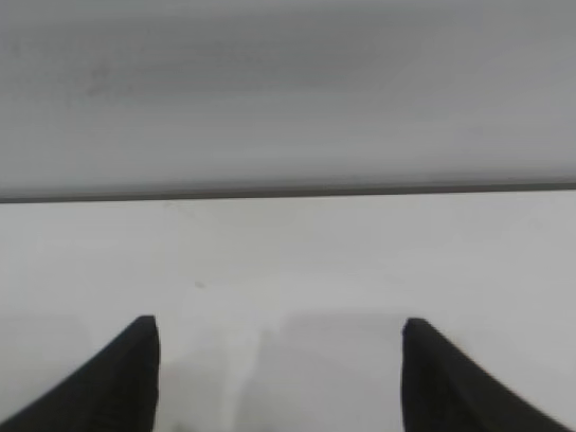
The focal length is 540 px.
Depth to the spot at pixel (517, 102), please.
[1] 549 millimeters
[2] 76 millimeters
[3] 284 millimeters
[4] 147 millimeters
[3]

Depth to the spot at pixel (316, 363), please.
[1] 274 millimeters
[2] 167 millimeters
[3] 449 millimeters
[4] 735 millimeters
[1]

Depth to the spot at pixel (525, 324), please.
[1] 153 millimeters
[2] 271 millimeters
[2]

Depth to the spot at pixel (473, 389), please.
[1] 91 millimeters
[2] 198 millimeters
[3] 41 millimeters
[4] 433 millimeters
[1]

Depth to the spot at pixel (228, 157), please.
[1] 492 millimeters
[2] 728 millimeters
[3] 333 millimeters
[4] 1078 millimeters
[3]

